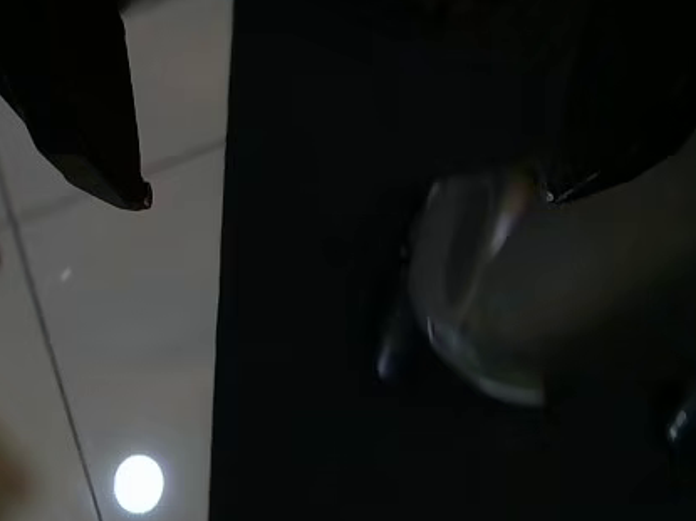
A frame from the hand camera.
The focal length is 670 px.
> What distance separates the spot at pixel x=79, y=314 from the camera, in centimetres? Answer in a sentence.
It's about 59.5 cm away.
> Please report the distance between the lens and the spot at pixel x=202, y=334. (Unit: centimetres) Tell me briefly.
Approximately 59.5 cm.
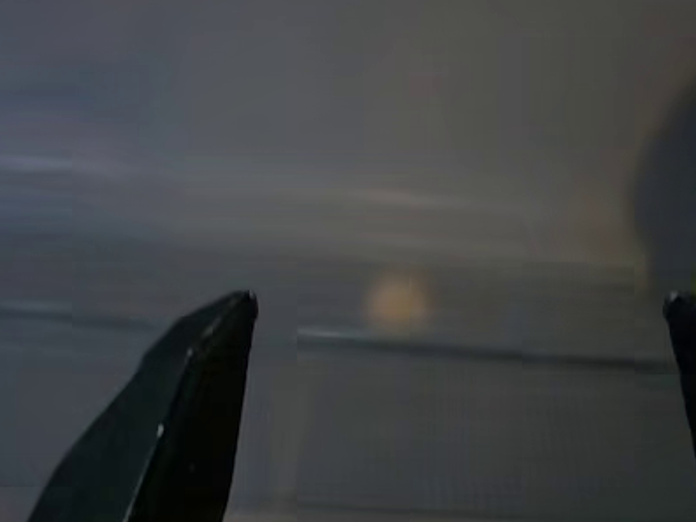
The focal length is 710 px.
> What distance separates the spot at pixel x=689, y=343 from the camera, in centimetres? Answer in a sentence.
It's about 9.4 cm away.
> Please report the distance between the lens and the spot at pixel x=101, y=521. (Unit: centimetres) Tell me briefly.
Approximately 6.7 cm.
